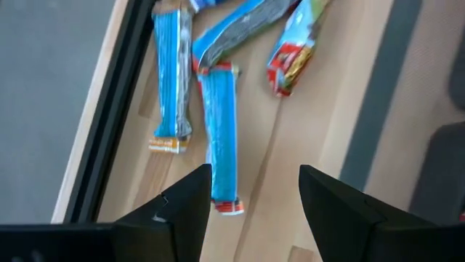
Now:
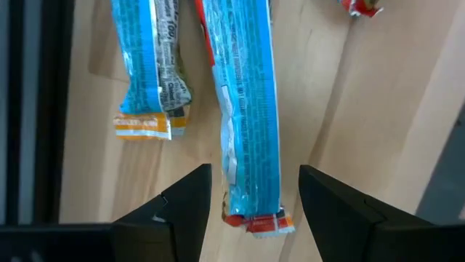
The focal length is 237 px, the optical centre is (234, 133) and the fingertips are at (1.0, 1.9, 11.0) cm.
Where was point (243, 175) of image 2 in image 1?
[215, 173]
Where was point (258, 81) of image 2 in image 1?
[226, 124]
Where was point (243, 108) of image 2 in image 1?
[217, 137]
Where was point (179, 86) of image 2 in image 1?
[186, 124]
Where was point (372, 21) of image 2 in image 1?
[292, 98]
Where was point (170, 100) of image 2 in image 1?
[180, 131]
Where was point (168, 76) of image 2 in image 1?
[181, 119]
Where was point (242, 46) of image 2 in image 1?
[219, 107]
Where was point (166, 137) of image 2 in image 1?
[175, 152]
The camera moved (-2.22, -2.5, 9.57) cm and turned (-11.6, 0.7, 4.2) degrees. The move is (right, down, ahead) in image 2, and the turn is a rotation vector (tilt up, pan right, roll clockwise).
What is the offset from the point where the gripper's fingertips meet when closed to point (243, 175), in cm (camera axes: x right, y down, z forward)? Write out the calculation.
In image 1: (215, 173)
Lens distortion: small
Corrected for the turn = (215, 173) rotated by (11.6, -0.7, -4.2) degrees = (214, 126)
Parallax in y = 126 - 175 = -49 px
Pixels from centre = 126 - 133 = -7 px
Depth = (focal length · move down - pixels from centre · move ahead) / parallax = (237 · (-2.5) - (-7) · 9.57) / (-49) = (-592.5 - (-66.99)) / (-49) = -525.51 / (-49) = 10.7 cm
Right of the camera = (x - centre x) · depth / focal length = (243 - 234) · 10.7 / 237 = 0.4 cm
Down from the camera = (y - centre y) · depth / focal length = (175 - 133) · 10.7 / 237 = 1.9 cm
Offset = (right, down, depth) - fingertips = (0.4, 1.9, 10.7) - (1.0, 1.9, 11.0) = (-0.6, 0.0, -0.3) cm
Between the fingers? yes
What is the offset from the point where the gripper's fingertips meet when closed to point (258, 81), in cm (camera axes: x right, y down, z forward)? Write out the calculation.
In image 1: (226, 124)
Lens distortion: small
Corrected for the turn = (226, 124) rotated by (11.6, -0.7, -4.2) degrees = (220, 76)
Parallax in x = 220 - 258 = -38 px
Pixels from centre = 220 - 234 = -14 px
Depth = (focal length · move right - pixels from centre · move ahead) / parallax = (237 · (-2.22) - (-14) · 9.57) / (-38) = (-526.14 - (-133.98)) / (-38) = -392.16 / (-38) = 10.3 cm
Right of the camera = (x - centre x) · depth / focal length = (258 - 234) · 10.3 / 237 = 1.0 cm
Down from the camera = (y - centre y) · depth / focal length = (81 - 133) · 10.3 / 237 = -2.3 cm
Offset = (right, down, depth) - fingertips = (1.0, -2.3, 10.3) - (1.0, 1.9, 11.0) = (0.0, -4.2, -0.7) cm
Between the fingers? no
